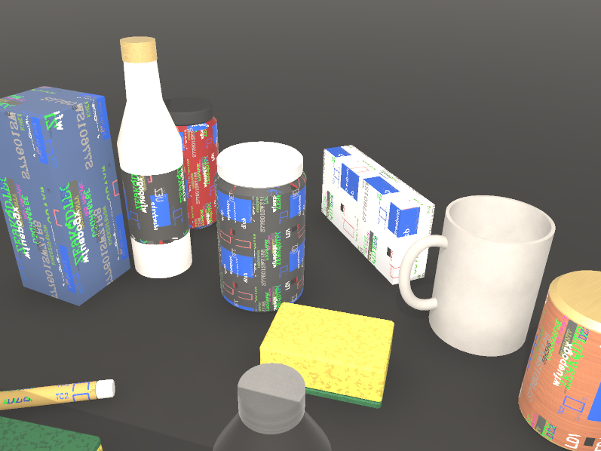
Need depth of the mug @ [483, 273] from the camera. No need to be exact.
I'd say 44 centimeters.

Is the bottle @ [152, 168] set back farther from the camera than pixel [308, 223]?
no

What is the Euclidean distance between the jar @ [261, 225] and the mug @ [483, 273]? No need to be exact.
Around 19 centimeters, point to point.

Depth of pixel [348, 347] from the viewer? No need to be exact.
Depth: 43 centimeters.

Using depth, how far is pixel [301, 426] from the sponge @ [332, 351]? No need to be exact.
I get 17 centimeters.

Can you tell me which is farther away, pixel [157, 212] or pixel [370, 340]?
Pixel [157, 212] is more distant.

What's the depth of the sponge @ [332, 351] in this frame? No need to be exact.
Maybe 42 centimeters.

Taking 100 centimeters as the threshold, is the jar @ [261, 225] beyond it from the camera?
no

